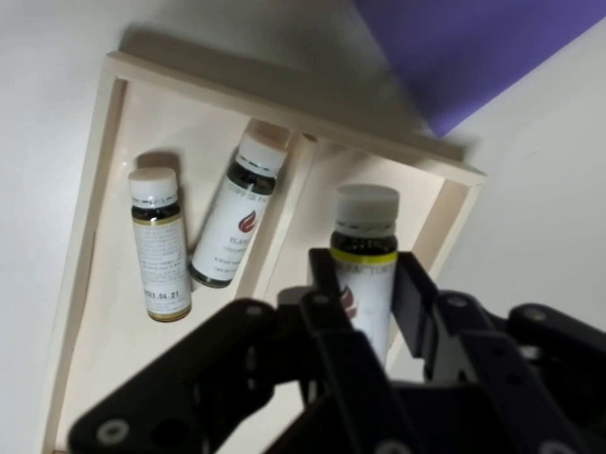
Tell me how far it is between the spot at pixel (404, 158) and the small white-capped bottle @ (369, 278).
8.7cm
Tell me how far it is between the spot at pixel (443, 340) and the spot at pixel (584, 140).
20.2cm
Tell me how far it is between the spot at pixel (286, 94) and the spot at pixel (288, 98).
0.2cm
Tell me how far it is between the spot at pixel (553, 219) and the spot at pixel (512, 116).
7.2cm
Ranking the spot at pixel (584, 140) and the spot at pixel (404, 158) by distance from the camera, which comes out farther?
The spot at pixel (584, 140)
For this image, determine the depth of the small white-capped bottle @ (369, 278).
15.5cm
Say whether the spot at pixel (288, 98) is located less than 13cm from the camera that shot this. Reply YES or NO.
NO
